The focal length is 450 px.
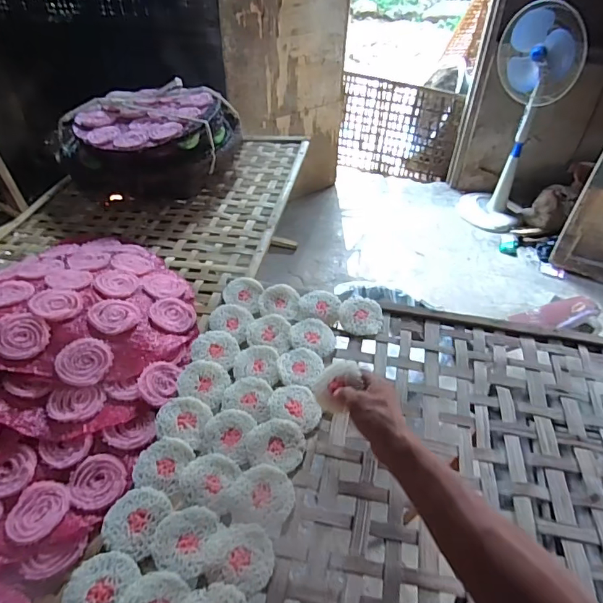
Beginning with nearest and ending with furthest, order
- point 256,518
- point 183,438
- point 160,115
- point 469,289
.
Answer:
point 256,518 → point 183,438 → point 160,115 → point 469,289

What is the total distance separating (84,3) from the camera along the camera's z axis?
2.19m

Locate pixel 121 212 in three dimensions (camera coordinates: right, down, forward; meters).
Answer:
(-0.417, -0.207, 1.042)

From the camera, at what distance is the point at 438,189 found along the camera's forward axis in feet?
8.61

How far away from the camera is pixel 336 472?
0.59m

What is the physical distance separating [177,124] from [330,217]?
1.52m

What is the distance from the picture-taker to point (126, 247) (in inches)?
35.63

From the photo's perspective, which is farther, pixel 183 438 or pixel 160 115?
pixel 160 115

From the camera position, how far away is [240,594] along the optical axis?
1.572ft

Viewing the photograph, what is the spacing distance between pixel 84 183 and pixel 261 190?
44.3cm

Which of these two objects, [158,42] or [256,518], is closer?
[256,518]

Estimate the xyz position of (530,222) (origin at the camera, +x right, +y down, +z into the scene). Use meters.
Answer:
(1.161, -0.400, 2.282)

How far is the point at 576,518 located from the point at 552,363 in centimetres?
24.6

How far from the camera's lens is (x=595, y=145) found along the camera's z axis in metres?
2.15

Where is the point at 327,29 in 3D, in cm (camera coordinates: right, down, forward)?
(11.8, -125.0, 206.6)

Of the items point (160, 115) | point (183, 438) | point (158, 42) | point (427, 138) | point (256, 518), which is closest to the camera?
point (256, 518)

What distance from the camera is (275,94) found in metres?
2.07

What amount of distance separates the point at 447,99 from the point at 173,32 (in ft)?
4.85

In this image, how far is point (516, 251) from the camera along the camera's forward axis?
224.0cm

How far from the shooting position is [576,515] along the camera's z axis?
0.56 meters

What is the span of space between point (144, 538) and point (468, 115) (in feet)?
8.21

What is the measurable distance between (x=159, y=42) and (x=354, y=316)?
218.2cm

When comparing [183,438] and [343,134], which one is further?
[343,134]
